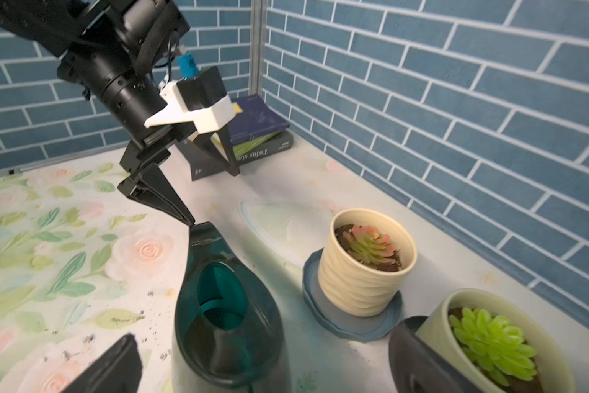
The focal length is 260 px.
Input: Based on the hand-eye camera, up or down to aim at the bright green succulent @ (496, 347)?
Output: Down.
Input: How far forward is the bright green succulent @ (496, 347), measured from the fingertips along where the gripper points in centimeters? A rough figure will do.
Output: 10 centimetres.
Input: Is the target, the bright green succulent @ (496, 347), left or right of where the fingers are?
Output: Right.
